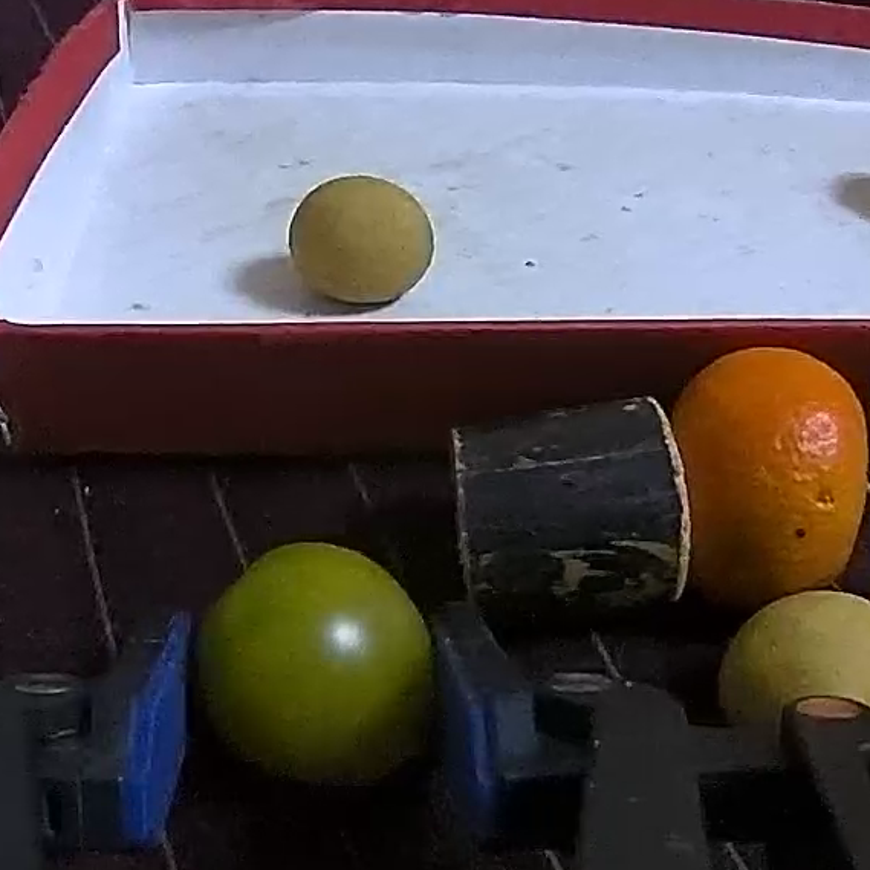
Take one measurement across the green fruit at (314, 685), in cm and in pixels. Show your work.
Real span ≈ 3.0 cm
Opposite edges: (314, 543), (314, 782)
Span in pixels = 782 - 543 = 239 px
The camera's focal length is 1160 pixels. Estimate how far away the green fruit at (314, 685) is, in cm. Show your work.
Depth = focal length * real span / span in pixels = 1160 * 3.0 / 239 = 14.6 cm
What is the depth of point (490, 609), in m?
0.17
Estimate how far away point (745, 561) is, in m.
0.17
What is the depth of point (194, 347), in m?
0.19
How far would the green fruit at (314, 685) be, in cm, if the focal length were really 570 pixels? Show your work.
Depth = focal length * real span / span in pixels = 570 * 3.0 / 239 = 7.2 cm
